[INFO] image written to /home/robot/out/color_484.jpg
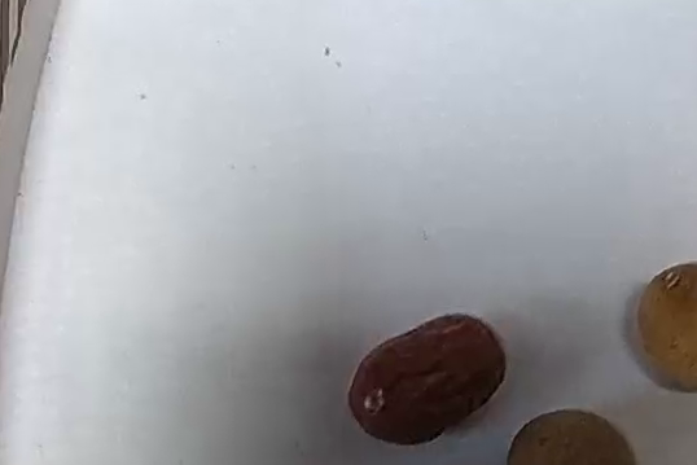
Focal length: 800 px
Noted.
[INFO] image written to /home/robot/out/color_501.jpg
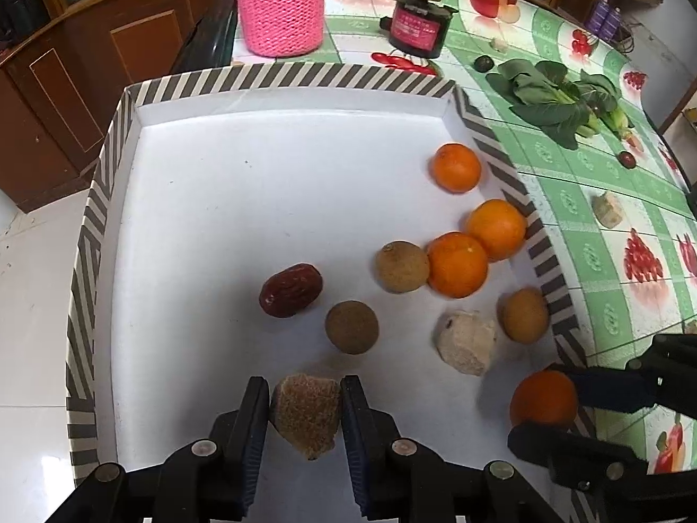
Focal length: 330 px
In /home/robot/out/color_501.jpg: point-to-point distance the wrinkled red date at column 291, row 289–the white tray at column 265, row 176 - 7.6 cm
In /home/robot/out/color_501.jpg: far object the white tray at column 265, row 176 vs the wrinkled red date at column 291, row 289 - the white tray
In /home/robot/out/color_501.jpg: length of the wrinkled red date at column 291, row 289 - 2.9 cm
